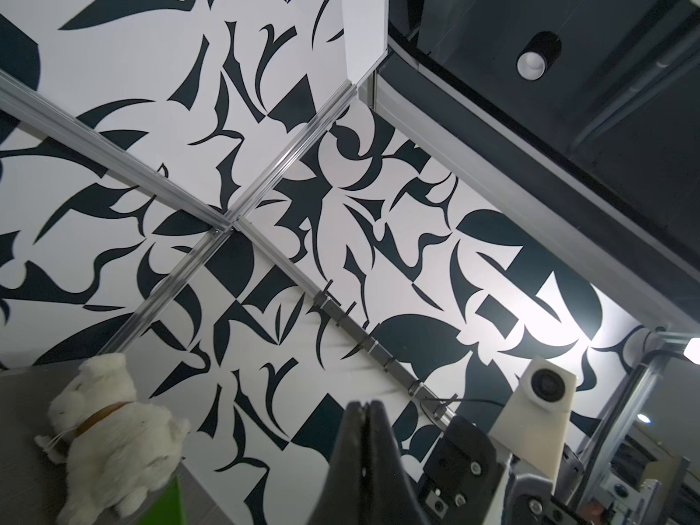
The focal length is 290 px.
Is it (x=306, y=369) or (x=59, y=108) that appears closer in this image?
(x=59, y=108)

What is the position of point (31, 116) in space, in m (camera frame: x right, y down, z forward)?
(-0.369, -0.159, 0.348)

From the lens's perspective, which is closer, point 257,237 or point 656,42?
point 257,237

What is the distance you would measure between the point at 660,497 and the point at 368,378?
603mm

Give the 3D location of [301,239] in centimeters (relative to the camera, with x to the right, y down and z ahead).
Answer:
(-13.2, -6.1, 81.7)

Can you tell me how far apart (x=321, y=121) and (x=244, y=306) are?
0.536 meters

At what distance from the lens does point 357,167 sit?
839 mm

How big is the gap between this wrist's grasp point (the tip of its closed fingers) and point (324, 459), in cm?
74.1

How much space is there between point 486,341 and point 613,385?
303 mm

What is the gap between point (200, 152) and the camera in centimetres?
61.0

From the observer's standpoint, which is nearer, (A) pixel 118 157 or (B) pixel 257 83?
(A) pixel 118 157

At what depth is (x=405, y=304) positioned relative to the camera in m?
0.767

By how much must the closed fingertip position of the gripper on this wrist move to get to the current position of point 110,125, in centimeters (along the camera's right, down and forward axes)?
(-36.3, -24.1, 35.1)

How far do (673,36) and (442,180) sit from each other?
1.747 meters

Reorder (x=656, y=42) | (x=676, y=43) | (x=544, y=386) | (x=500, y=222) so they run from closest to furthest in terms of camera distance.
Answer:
1. (x=544, y=386)
2. (x=500, y=222)
3. (x=676, y=43)
4. (x=656, y=42)

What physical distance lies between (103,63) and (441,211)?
718 mm

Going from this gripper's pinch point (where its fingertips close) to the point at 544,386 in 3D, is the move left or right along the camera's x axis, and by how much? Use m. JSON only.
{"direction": "right", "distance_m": 0.147}

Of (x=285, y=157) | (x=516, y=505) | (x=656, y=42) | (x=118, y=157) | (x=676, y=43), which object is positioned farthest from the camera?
(x=656, y=42)

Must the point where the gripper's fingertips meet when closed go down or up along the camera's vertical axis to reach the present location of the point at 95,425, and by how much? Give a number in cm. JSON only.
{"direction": "down", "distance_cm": 20.1}

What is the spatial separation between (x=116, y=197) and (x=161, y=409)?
1.194ft

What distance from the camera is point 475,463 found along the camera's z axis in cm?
19.6

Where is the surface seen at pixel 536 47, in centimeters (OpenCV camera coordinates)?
(96.8, -104.4, 145.4)

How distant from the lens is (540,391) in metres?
0.224

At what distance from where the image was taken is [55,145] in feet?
1.362

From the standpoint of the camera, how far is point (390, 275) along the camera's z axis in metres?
0.783

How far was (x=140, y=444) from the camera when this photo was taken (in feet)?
1.607

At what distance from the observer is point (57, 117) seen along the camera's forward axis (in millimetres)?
367
